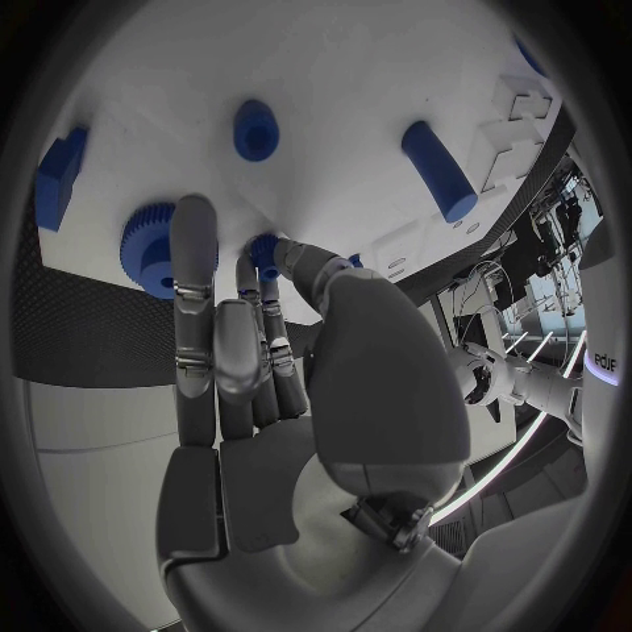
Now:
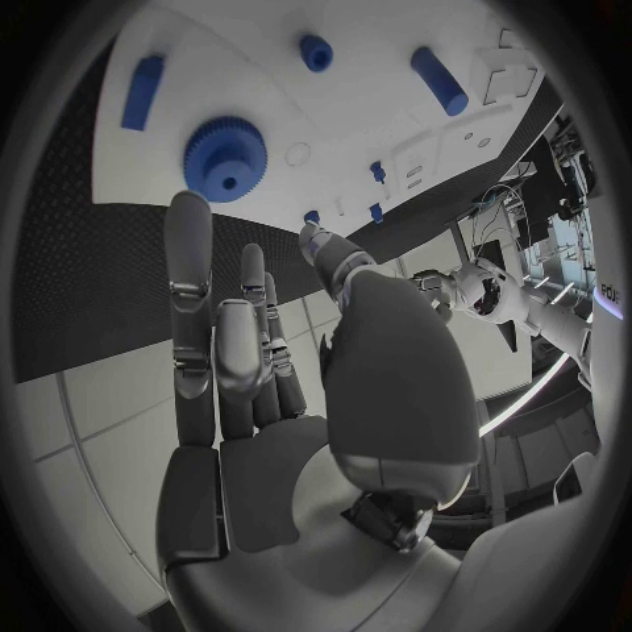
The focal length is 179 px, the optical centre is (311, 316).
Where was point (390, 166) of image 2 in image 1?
[370, 259]
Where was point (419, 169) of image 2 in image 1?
[402, 260]
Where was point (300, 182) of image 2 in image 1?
hidden
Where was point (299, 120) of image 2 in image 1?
[259, 210]
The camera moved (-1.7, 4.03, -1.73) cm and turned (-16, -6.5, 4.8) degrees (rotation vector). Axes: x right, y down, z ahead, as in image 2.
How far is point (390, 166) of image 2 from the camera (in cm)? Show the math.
Same point in image 1: (370, 259)
Lens distortion: too large to triangulate
Depth ≈ 17.9 cm
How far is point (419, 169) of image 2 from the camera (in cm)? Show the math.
Same point in image 1: (402, 260)
Lens distortion: too large to triangulate
Depth ≈ 19.0 cm
